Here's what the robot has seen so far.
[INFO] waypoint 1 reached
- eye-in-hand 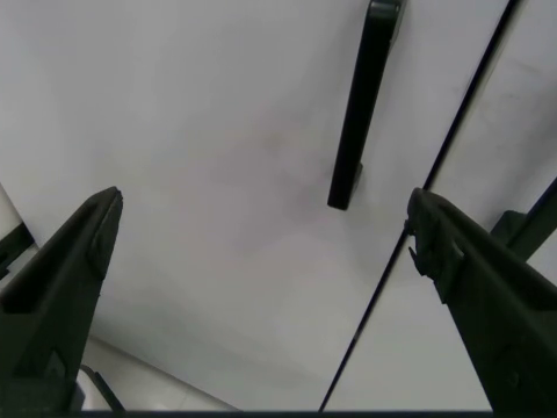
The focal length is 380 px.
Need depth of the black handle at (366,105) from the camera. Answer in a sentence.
The camera's distance to the black handle at (366,105) comes out to 17.8 cm.
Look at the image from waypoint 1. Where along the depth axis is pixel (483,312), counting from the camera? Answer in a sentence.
From the look of it, pixel (483,312) is 9.1 cm from the camera.
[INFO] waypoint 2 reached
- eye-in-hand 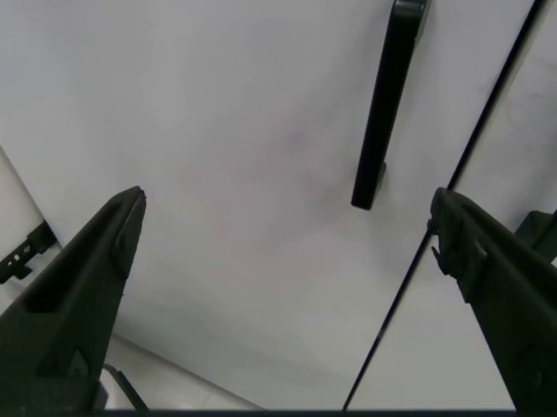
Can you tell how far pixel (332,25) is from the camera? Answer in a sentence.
From where the picture was taken, pixel (332,25) is about 17.3 cm away.
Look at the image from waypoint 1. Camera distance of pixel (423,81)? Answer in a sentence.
Pixel (423,81) is at a depth of 18.0 cm.
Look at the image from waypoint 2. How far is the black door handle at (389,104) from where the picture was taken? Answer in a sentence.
The picture puts the black door handle at (389,104) at a depth of 17.4 cm.
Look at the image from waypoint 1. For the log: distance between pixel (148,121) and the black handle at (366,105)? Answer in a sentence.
The direct distance between pixel (148,121) and the black handle at (366,105) works out to 14.5 cm.
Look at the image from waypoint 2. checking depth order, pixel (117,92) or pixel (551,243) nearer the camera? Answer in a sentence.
In the comparison between pixel (117,92) and pixel (551,243), the closer to the camera is pixel (551,243).
